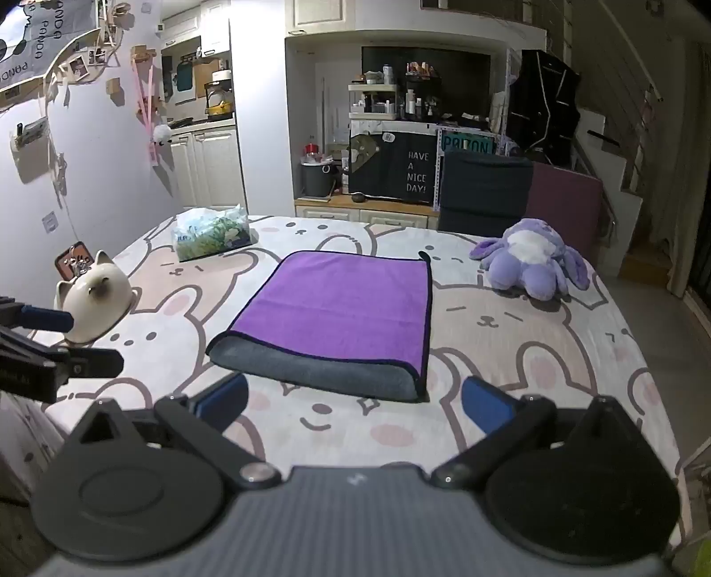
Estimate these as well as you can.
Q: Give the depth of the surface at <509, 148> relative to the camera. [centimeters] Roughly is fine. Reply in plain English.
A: Seen from the camera, the surface at <509, 148> lies at a depth of 177 cm.
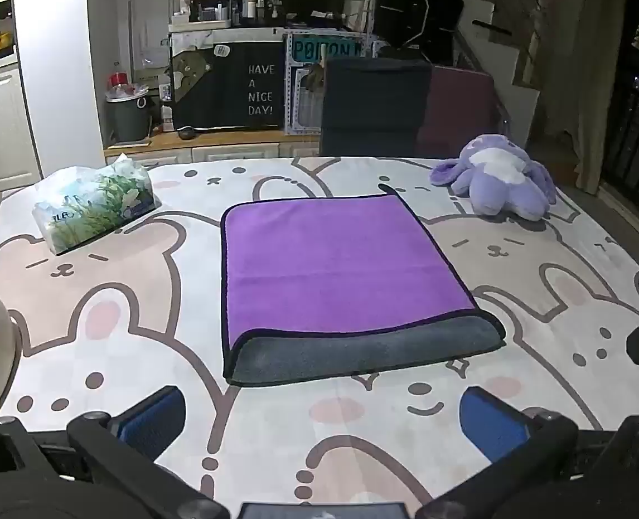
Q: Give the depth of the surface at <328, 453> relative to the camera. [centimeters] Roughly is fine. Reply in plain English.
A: Seen from the camera, the surface at <328, 453> lies at a depth of 33 cm.
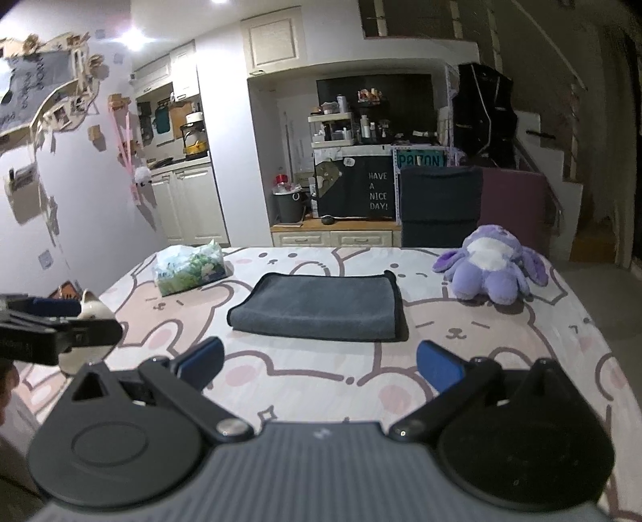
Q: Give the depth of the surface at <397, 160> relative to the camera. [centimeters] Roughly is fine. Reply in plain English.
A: Seen from the camera, the surface at <397, 160> lies at a depth of 200 cm.
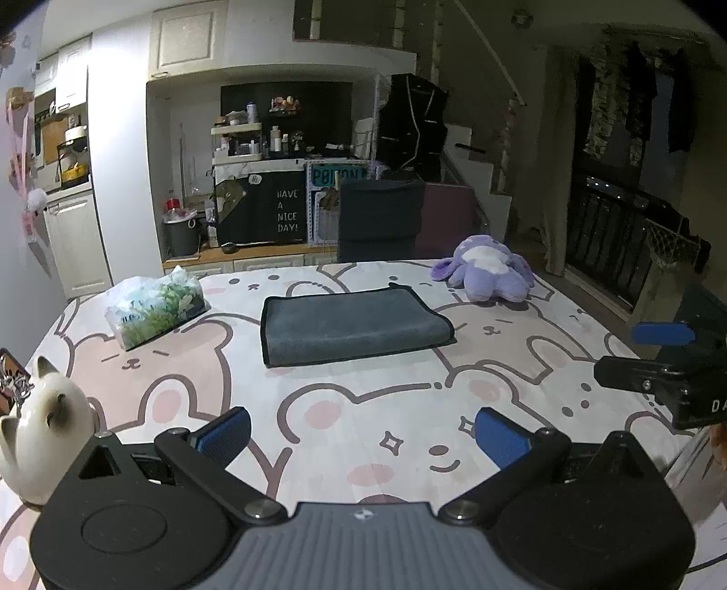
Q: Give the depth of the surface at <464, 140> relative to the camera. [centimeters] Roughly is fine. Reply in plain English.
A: Seen from the camera, the surface at <464, 140> lies at a depth of 204 cm.
